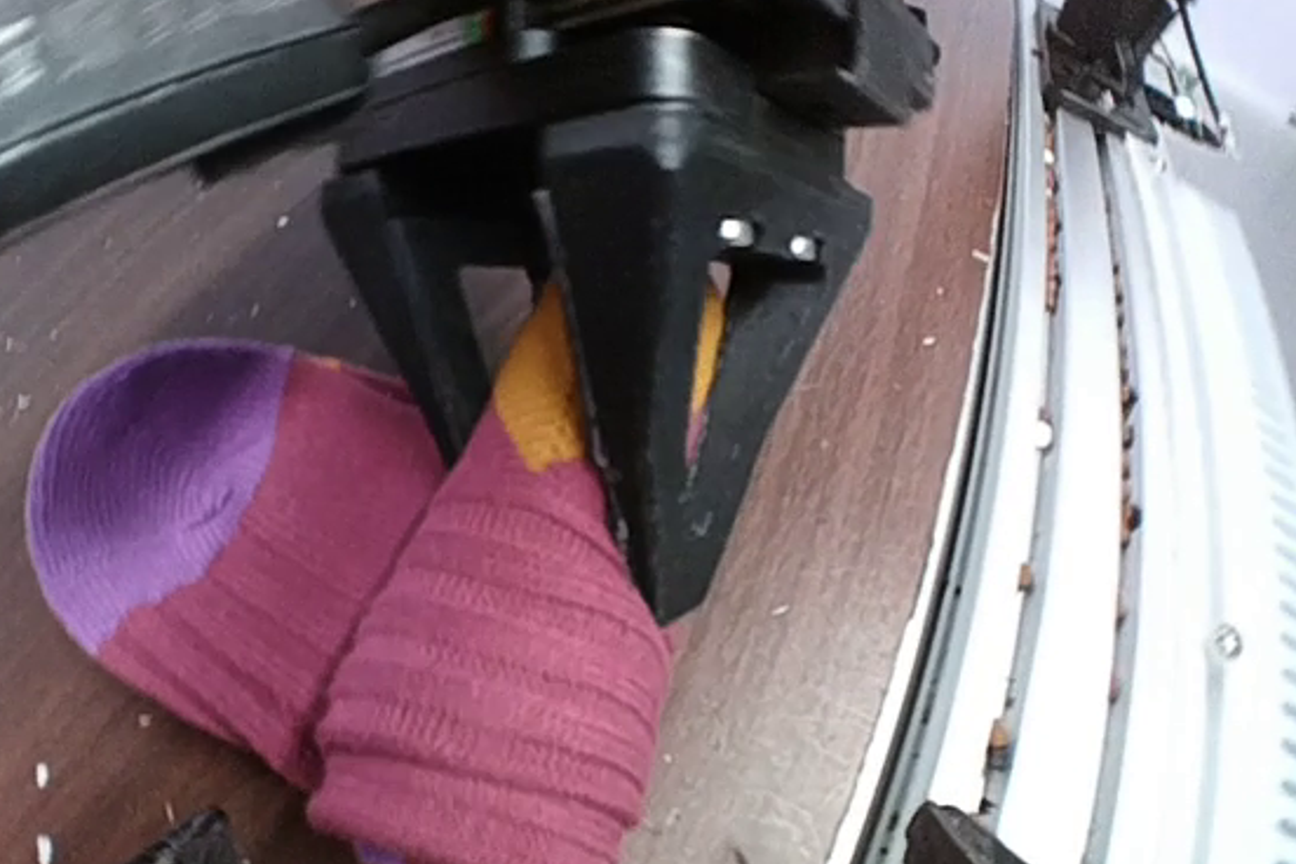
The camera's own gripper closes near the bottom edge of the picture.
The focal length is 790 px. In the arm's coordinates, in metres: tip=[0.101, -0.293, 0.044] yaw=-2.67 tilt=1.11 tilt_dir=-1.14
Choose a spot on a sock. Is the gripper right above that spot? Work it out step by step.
Sock: at (487, 733)
Spot straight below the gripper: (574, 859)
Offset right in the picture ≈ -0.012 m
Offset up in the picture ≈ 0.015 m
Picture right, in the arm's axes = (cos(yaw), sin(yaw)) = (cos(-2.67), sin(-2.67)) = (-0.891, -0.454)
Picture up, in the arm's axes = (-sin(yaw), cos(yaw)) = (0.454, -0.891)
Move = offset right × picture right + offset up × picture up = -0.012 × (-0.891, -0.454) + 0.015 × (0.454, -0.891) = (0.018, -0.008) m
New position = tip + move = (0.101, -0.293) + (0.018, -0.008) = (0.119, -0.301) m
Length of the move = √(0.018² + (-0.008)²) = 0.01970 m
Lined up (within 0.02 m)? 0.01970 < 0.02, so yes
